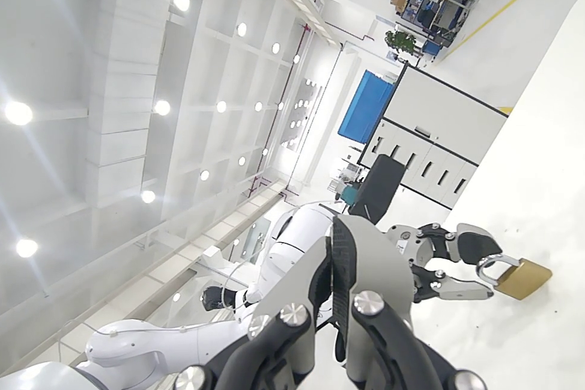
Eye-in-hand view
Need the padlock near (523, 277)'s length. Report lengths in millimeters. Around 63 mm
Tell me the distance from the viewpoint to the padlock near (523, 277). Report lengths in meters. Around 0.283 m
